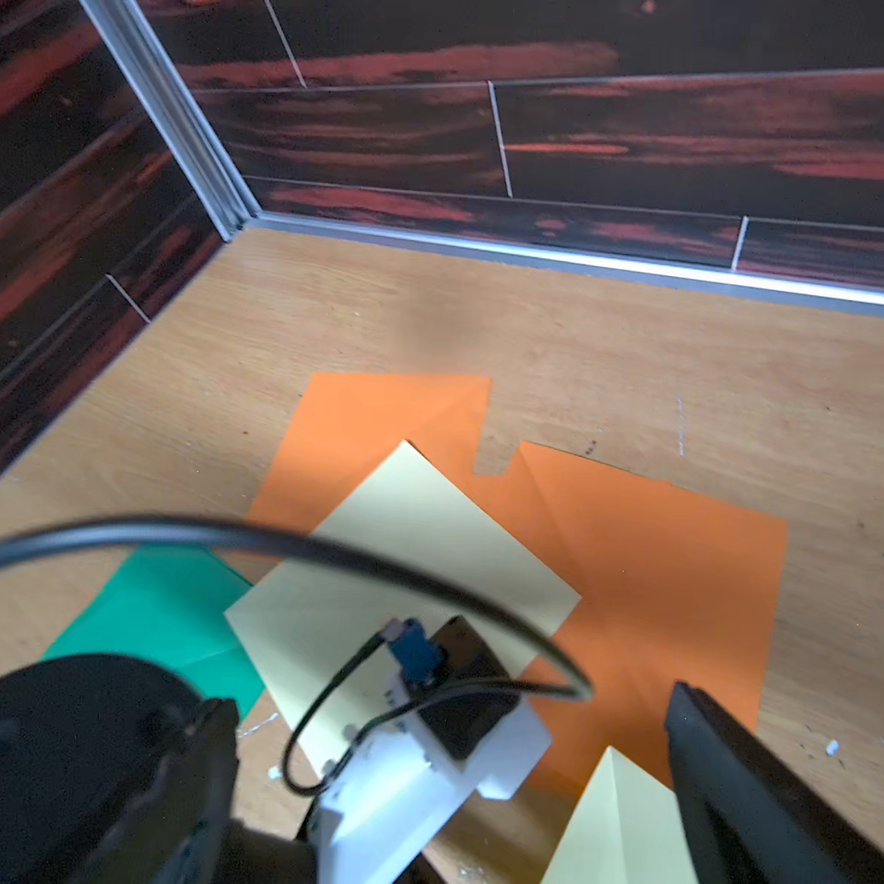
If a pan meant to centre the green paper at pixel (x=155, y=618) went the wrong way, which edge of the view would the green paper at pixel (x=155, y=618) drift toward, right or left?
left

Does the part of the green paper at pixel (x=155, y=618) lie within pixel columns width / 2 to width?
no

